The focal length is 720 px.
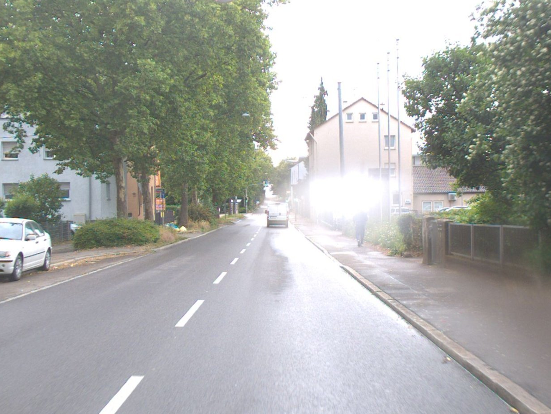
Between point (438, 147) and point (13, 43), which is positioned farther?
point (13, 43)

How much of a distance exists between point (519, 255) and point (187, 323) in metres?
6.77

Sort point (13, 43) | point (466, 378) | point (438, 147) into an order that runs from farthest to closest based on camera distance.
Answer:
point (13, 43) → point (438, 147) → point (466, 378)

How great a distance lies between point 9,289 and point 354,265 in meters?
9.20

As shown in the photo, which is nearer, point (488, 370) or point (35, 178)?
point (488, 370)

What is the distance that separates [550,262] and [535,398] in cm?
615

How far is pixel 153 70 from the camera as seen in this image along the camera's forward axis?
27.4 m

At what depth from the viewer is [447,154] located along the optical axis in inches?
663

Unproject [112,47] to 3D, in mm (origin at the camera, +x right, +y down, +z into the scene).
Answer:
(-6129, -5727, 27431)

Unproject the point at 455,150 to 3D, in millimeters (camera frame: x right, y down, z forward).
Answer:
(3805, -1137, 15239)

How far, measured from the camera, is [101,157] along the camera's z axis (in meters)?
34.2

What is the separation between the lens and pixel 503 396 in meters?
6.15

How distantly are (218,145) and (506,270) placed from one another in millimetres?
37430

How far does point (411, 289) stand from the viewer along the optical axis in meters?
13.6

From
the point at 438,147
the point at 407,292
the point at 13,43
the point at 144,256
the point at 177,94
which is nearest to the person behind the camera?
the point at 407,292

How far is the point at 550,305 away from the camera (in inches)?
413

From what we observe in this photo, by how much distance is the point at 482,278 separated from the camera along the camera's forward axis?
15042mm

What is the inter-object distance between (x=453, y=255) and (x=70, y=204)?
116 ft

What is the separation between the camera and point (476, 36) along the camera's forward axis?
10.6 meters

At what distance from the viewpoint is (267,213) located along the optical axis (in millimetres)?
67065

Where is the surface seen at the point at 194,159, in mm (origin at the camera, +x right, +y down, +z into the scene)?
(-5325, -2965, 47646)

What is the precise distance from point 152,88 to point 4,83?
5.35 m

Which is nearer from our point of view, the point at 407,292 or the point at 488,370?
the point at 488,370
